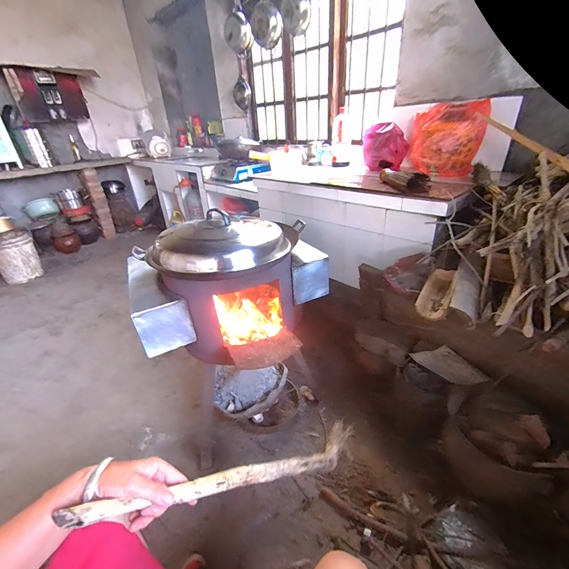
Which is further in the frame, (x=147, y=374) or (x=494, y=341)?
(x=147, y=374)

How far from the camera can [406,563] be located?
0.74 m

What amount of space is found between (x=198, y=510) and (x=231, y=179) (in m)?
1.96

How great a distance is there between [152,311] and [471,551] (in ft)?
3.29

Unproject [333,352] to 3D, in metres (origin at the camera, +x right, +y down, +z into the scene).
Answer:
(0.234, 0.326, 1.404)

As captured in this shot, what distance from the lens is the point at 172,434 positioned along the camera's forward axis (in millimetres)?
1096

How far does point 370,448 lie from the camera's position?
3.320ft

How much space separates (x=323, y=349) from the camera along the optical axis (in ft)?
4.71

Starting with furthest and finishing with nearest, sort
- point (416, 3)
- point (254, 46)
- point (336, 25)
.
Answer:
1. point (254, 46)
2. point (336, 25)
3. point (416, 3)

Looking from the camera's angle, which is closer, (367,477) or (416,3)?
(367,477)

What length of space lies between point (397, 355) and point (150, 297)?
0.91 meters

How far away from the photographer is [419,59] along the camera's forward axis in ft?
4.50

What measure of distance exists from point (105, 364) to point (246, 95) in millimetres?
2105

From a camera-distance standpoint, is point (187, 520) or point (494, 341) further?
point (494, 341)

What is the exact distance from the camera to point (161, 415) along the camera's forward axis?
3.877 ft

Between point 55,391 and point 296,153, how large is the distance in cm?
177.5

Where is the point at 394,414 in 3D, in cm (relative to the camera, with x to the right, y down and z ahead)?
(39.9, 47.0, 106.0)

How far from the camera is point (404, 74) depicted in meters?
1.45

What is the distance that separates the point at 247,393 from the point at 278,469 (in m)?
0.59

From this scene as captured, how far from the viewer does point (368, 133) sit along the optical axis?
1.46 m

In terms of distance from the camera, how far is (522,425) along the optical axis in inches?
28.70

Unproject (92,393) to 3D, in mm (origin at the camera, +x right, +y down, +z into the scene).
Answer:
(-863, 488, 1319)

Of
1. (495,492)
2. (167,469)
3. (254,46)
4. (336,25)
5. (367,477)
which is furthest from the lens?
(254,46)
